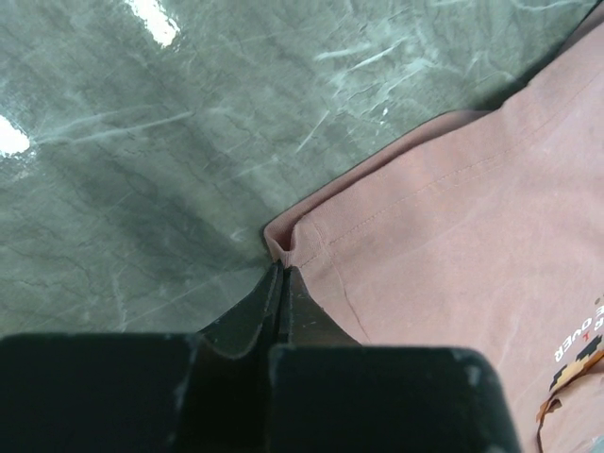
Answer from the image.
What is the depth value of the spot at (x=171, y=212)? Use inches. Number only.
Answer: 5.1
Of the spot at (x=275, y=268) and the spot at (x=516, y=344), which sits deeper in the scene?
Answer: spot at (x=516, y=344)
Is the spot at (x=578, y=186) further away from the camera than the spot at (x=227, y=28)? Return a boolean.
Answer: true
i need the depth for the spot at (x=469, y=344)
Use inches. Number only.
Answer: 10.3
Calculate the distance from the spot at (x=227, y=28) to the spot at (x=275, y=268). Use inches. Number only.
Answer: 3.2
